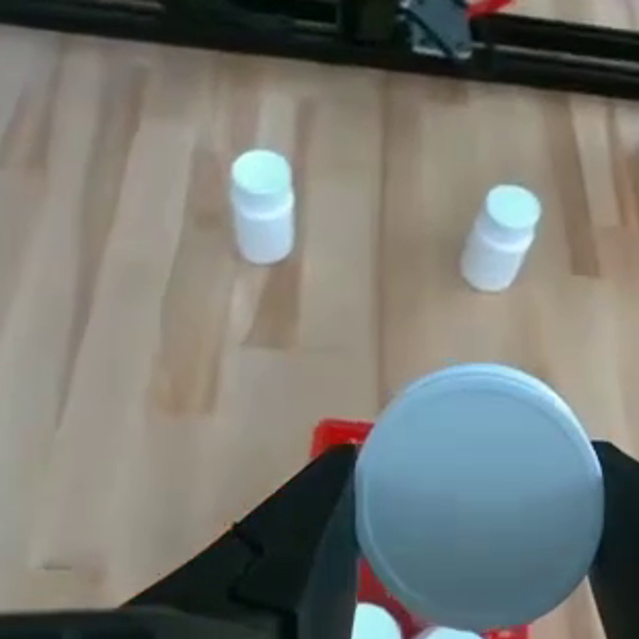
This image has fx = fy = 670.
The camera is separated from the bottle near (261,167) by 41.2 centimeters.
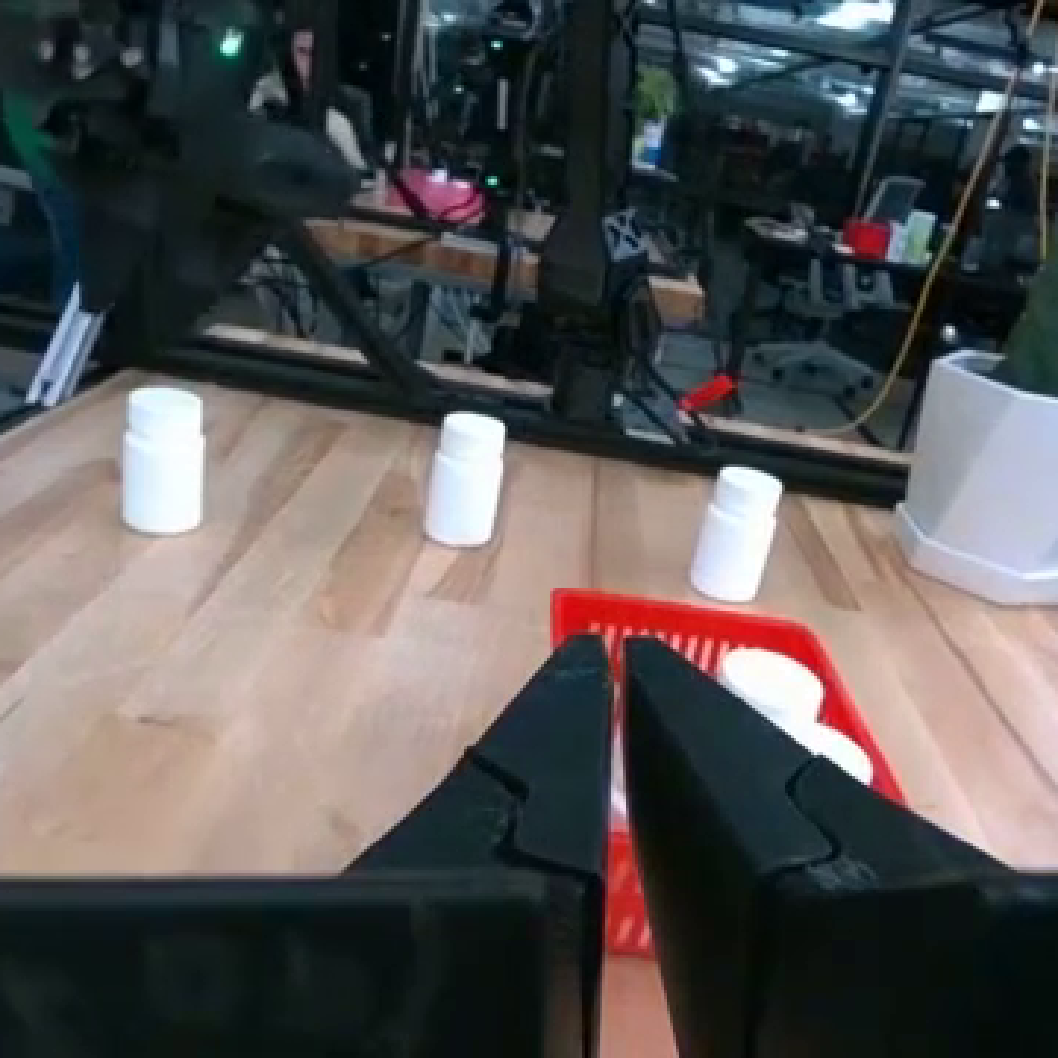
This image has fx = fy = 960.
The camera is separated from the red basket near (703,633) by 39.6 centimeters.
